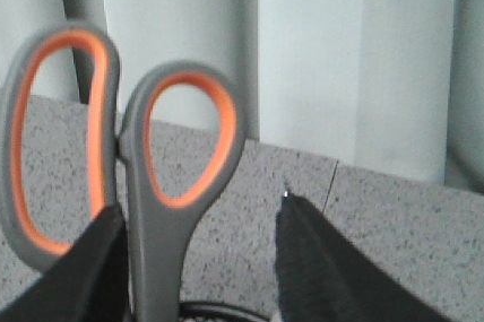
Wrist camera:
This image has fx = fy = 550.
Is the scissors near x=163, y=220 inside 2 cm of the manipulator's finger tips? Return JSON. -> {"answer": false}
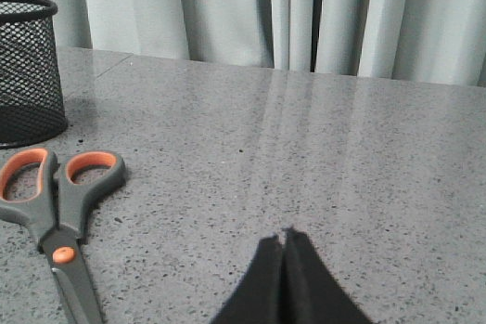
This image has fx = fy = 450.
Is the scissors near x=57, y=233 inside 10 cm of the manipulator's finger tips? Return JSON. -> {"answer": false}
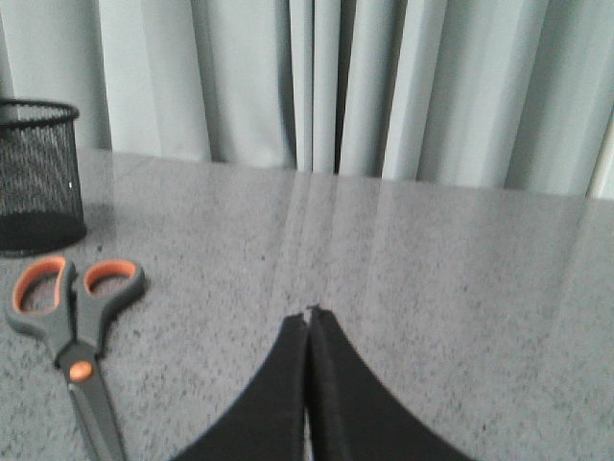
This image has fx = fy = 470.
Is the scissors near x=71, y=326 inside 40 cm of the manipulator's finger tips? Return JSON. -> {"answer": true}
